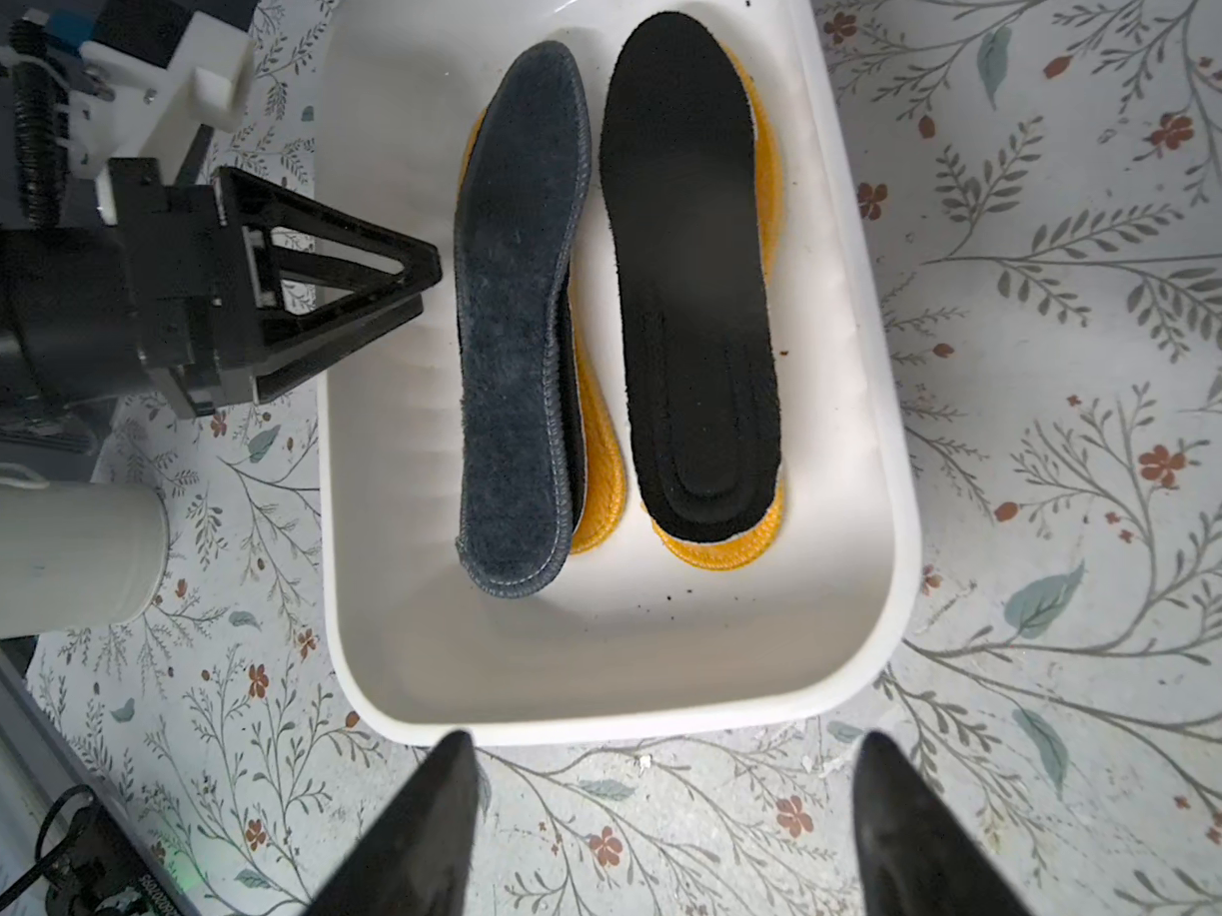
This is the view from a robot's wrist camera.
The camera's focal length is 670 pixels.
the black insole located at x=676, y=127 distance from viewpoint ... 31.0 cm
the black insole located at x=676, y=127 real-world length ... 23.1 cm
